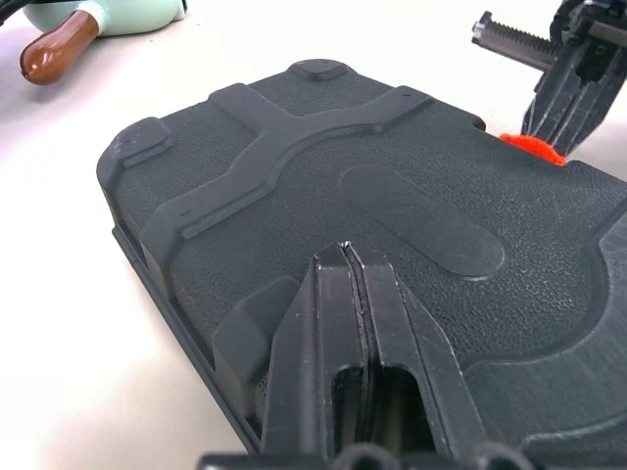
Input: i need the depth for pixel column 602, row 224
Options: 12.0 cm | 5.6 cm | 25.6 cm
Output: 12.0 cm
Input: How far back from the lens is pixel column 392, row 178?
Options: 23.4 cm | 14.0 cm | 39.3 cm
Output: 14.0 cm
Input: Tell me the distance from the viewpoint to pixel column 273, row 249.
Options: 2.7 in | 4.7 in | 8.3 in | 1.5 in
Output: 4.7 in
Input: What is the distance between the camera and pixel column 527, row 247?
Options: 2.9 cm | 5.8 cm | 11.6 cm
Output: 11.6 cm
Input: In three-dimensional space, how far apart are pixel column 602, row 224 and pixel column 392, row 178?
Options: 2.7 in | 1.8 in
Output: 2.7 in
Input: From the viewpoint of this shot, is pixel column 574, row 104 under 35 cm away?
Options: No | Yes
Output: Yes
